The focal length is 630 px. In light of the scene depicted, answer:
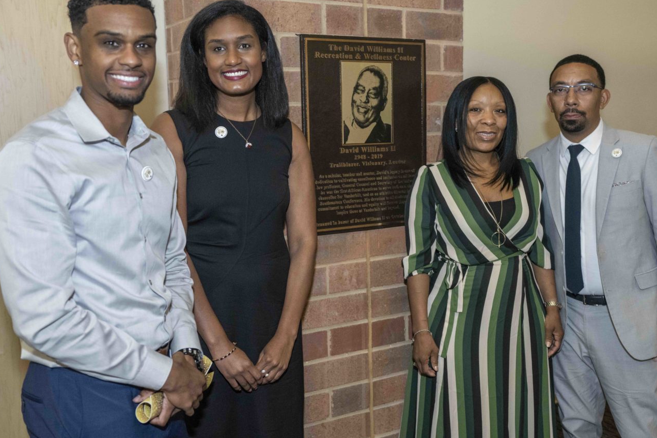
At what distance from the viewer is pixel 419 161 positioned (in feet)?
9.39

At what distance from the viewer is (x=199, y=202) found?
211 centimetres

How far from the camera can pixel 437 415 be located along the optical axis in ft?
8.21

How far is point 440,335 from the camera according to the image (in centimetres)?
251

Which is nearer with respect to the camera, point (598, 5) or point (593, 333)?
point (593, 333)

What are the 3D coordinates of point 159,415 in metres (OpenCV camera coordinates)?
(-0.44, 0.52, 1.68)

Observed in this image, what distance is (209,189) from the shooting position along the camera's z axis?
211 centimetres

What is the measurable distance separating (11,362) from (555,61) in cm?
315

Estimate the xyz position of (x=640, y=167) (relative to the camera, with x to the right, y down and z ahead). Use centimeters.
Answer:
(122, -20, 240)

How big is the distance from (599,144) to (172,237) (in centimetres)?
171

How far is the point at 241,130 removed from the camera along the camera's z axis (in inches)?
86.4

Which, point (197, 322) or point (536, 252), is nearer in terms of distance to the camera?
point (197, 322)

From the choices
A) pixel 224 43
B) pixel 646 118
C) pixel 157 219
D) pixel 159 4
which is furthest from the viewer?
pixel 646 118

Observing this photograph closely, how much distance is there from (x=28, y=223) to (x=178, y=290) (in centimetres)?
52

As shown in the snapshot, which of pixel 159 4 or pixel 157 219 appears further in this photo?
pixel 159 4

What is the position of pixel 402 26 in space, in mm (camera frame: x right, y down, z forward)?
(328, -853, 2744)

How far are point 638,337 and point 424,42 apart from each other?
1.54 meters

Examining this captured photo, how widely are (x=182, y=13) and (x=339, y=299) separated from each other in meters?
1.46

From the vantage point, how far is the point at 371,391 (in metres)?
2.84

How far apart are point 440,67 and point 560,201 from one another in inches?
32.8

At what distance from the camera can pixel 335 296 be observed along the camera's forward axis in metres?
2.69

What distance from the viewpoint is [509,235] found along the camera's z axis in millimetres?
2459

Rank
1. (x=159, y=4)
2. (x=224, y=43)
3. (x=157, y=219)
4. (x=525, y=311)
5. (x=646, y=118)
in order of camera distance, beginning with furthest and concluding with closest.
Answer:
(x=646, y=118) → (x=159, y=4) → (x=525, y=311) → (x=224, y=43) → (x=157, y=219)
